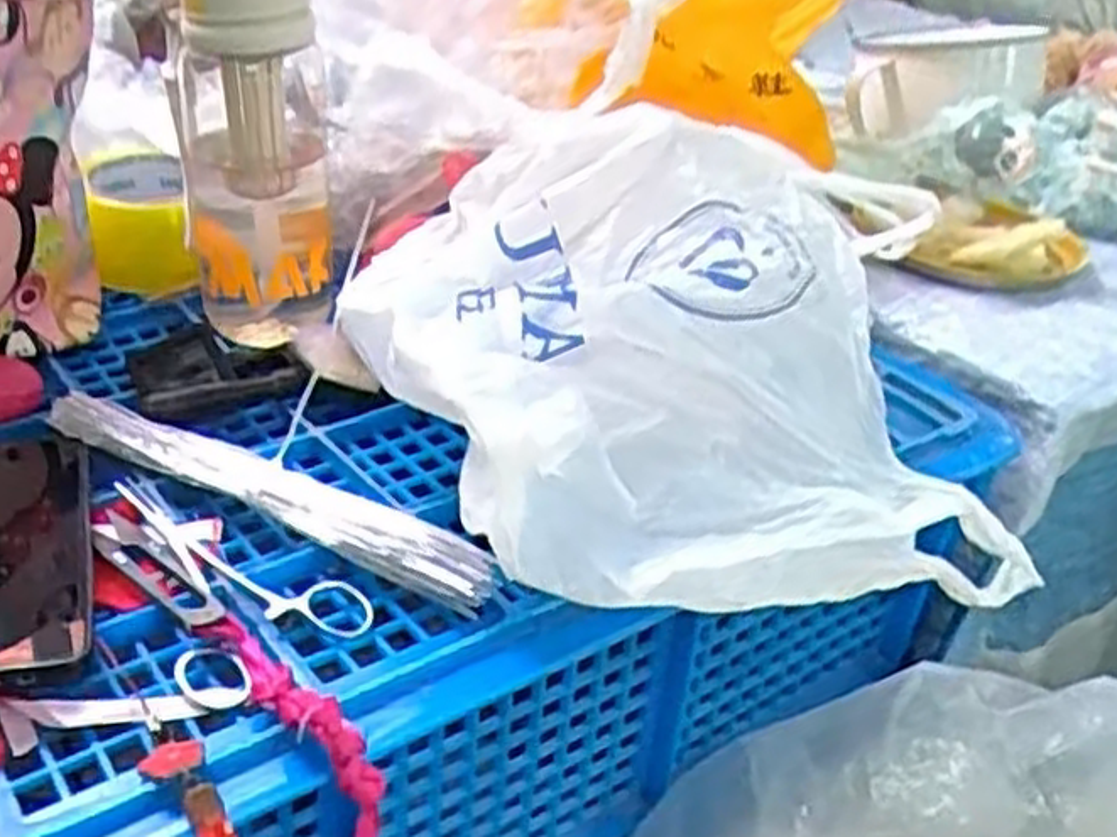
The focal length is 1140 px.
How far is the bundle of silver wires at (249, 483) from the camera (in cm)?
53.5
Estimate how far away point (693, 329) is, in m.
0.449
